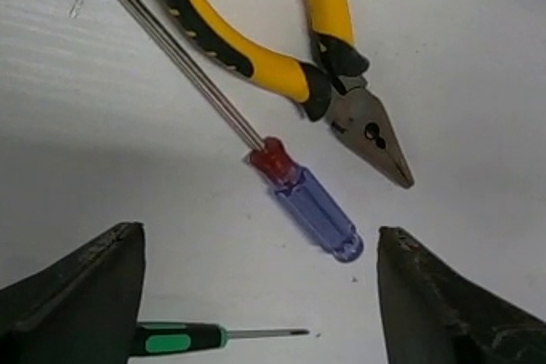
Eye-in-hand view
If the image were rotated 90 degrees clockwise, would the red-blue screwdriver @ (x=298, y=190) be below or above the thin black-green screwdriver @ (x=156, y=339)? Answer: Below
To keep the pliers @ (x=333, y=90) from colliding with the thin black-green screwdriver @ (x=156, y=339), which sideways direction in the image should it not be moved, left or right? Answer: Left
